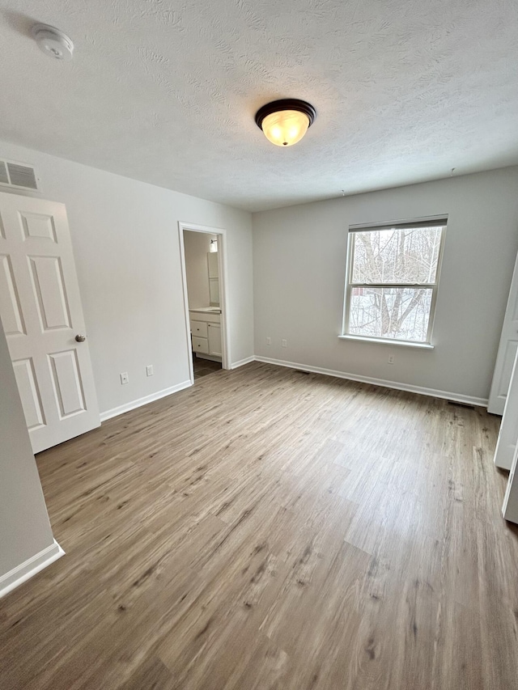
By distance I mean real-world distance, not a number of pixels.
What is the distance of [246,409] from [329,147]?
2619mm

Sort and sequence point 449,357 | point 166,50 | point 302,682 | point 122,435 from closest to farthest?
1. point 302,682
2. point 166,50
3. point 122,435
4. point 449,357

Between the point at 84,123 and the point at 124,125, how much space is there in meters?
0.25

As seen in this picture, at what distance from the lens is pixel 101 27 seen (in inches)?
44.3

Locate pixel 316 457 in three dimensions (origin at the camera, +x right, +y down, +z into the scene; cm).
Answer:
(48, 95, 227)

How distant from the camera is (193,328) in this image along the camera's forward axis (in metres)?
5.04

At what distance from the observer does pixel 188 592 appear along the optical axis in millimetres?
1292

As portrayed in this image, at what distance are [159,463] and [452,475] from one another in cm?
229

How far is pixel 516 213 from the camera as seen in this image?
2.64m

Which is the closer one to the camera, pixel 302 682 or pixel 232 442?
pixel 302 682

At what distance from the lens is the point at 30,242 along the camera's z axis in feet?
7.02

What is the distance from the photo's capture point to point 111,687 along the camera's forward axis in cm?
99

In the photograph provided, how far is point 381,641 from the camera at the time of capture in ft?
3.65

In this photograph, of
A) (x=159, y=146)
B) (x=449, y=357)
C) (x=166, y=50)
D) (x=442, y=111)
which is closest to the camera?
(x=166, y=50)

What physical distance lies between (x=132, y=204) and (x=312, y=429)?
2.99m

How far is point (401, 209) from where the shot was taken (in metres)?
3.25

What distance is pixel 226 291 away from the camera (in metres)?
4.21

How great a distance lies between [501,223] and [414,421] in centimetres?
218

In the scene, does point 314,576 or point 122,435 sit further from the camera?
point 122,435

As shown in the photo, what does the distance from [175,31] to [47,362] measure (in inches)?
94.4

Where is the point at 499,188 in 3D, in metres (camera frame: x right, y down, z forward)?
(2.39, -1.56, 2.68)

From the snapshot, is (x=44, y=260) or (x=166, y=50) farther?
(x=44, y=260)

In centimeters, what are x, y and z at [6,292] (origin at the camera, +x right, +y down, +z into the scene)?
(-192, -40, 206)
